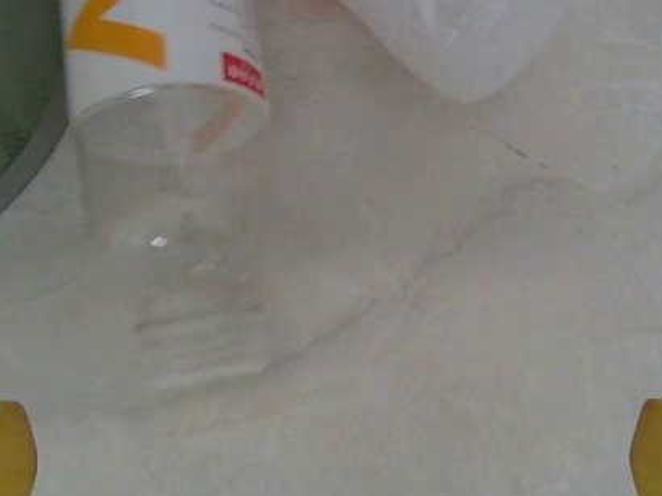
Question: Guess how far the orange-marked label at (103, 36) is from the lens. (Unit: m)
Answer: The depth is 0.197 m.

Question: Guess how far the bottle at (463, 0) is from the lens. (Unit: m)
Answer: The depth is 0.192 m.

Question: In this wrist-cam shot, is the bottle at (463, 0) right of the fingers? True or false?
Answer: True

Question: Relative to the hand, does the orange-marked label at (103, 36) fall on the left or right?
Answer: Should be left.

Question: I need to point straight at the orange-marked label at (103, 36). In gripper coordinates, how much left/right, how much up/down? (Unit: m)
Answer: Shift 0.070 m left and 0.031 m up.

